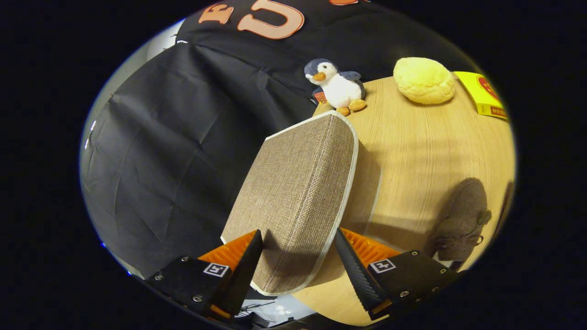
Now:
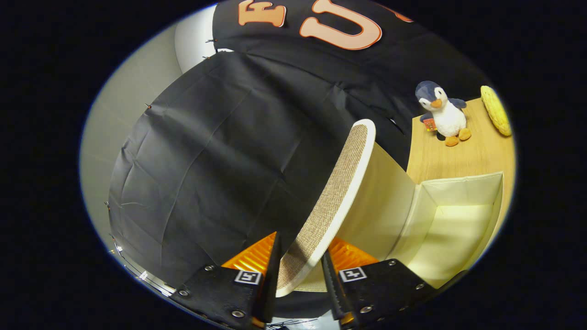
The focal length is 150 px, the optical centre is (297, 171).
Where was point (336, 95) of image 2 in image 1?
[259, 78]
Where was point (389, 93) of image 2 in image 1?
hidden
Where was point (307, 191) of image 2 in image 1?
[219, 161]
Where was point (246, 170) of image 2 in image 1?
[172, 143]
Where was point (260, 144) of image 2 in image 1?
[185, 121]
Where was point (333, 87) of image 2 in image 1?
[258, 71]
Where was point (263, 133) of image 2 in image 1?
[188, 111]
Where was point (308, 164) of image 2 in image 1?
[221, 137]
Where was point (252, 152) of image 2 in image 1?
[178, 128]
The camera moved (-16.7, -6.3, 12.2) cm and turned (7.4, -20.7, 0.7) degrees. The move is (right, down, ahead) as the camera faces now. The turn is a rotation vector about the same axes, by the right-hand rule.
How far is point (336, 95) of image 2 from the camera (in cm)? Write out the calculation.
Match in image 1: (259, 78)
Lens distortion: too large to triangulate
Depth by eye ≈ 69.0 cm
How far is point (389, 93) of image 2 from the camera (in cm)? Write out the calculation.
Match in image 1: hidden, so can't triangulate
Depth by eye ≈ 58.8 cm
